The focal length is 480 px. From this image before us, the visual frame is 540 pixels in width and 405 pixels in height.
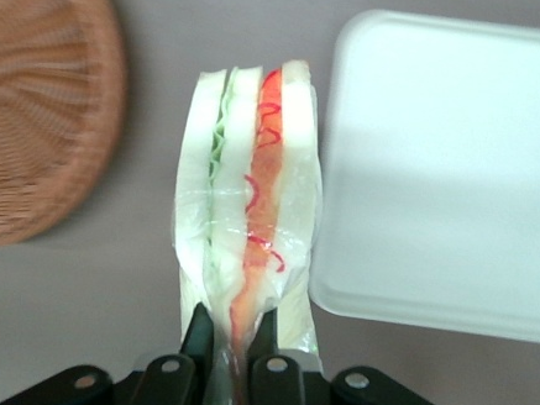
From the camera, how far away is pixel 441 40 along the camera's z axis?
37.8 cm

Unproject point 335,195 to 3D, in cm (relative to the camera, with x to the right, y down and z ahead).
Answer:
(5.8, -0.6, 42.2)

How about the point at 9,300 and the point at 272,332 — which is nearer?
the point at 272,332

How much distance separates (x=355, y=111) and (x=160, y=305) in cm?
25.8

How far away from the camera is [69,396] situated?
0.106 meters

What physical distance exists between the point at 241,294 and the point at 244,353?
0.017m

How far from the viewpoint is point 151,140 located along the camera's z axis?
0.420 m

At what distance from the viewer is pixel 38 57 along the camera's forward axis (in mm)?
392

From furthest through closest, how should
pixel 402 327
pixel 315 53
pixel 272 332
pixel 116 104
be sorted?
pixel 402 327
pixel 315 53
pixel 116 104
pixel 272 332

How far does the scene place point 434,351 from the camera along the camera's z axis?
0.460 meters

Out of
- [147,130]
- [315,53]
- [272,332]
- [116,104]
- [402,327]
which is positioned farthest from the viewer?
[402,327]

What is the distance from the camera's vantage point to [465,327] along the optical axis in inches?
17.69

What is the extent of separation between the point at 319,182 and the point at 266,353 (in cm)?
5.8

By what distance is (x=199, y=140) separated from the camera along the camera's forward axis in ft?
0.547

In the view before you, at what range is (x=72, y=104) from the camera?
0.399 meters

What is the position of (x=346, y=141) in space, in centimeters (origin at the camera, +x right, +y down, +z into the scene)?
(6.6, -5.3, 40.8)

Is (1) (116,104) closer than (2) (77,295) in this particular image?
Yes

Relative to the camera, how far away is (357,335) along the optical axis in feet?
1.514

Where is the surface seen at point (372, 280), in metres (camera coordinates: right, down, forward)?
(0.094, 0.071, 0.443)

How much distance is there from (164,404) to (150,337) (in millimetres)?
397

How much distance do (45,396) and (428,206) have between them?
366 millimetres

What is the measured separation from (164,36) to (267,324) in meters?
0.319

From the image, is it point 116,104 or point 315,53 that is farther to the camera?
point 315,53
